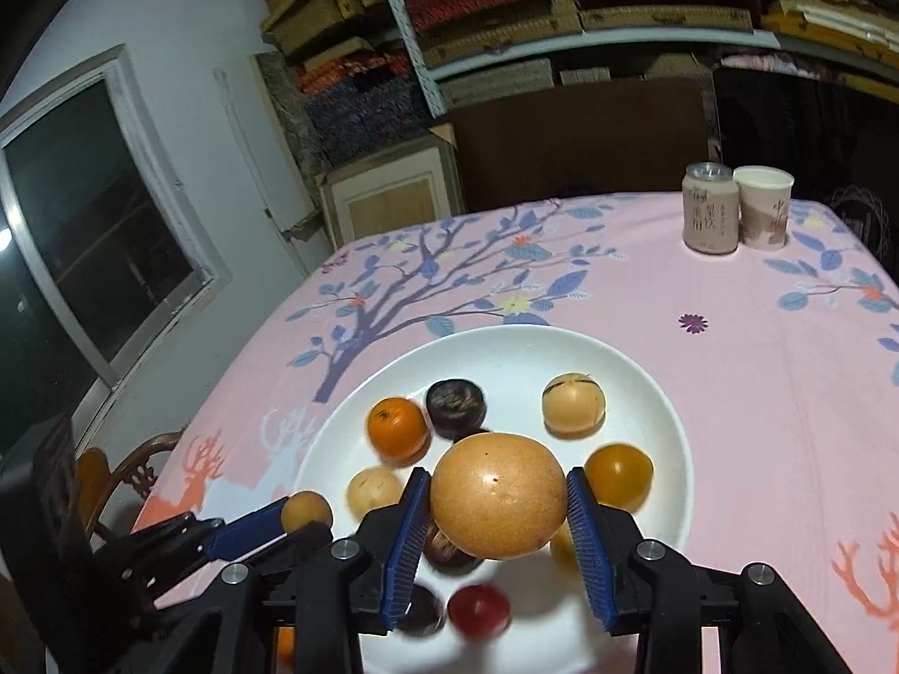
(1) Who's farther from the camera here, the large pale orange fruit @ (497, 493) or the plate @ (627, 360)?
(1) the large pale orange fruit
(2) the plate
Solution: (2)
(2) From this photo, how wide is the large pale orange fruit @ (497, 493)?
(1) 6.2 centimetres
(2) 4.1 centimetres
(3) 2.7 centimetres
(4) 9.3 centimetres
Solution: (2)
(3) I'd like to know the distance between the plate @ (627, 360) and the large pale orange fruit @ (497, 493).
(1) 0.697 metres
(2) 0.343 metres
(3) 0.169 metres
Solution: (3)
